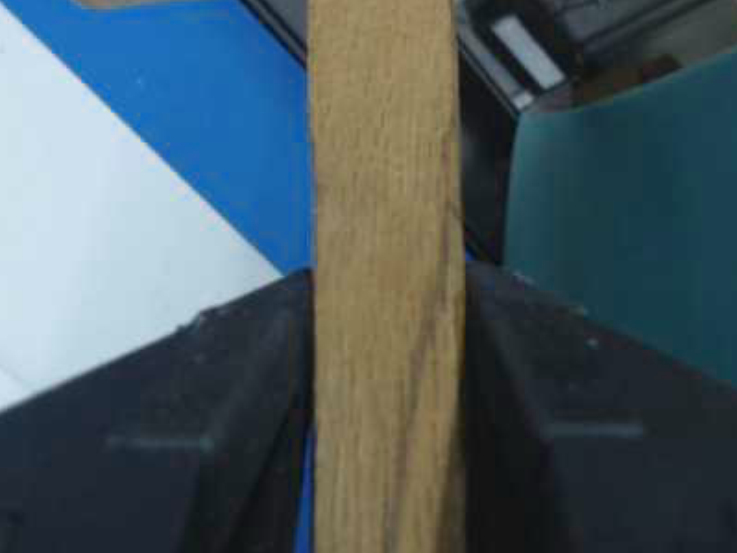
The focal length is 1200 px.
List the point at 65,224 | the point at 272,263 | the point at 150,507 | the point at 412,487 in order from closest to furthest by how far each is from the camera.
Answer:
the point at 150,507 → the point at 412,487 → the point at 65,224 → the point at 272,263

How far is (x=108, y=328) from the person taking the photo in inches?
16.81

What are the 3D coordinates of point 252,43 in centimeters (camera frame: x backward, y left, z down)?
(-59.3, 5.8, -11.5)

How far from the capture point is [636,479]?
7.9 cm

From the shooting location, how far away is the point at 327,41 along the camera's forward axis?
0.480 feet

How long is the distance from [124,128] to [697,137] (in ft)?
1.025

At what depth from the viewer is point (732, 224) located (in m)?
0.579

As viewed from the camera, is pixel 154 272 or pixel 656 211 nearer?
pixel 154 272

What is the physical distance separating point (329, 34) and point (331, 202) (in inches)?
0.87

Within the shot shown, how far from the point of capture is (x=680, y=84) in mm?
672

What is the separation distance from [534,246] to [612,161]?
6.6 centimetres

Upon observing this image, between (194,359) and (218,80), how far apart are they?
462 millimetres

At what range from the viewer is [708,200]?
60.0 centimetres

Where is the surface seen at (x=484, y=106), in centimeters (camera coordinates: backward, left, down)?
(-75.6, -7.4, -10.8)

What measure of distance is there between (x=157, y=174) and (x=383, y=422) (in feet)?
1.212

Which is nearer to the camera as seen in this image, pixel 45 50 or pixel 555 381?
pixel 555 381

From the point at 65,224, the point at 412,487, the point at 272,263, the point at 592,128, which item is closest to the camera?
the point at 412,487

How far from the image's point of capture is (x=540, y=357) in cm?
10.3

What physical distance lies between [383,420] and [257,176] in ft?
1.387

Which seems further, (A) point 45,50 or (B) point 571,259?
(B) point 571,259

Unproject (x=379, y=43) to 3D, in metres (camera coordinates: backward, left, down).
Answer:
(-0.145, -0.001, -0.028)

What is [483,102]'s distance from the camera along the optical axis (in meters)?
0.755

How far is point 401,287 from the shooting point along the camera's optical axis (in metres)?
0.136
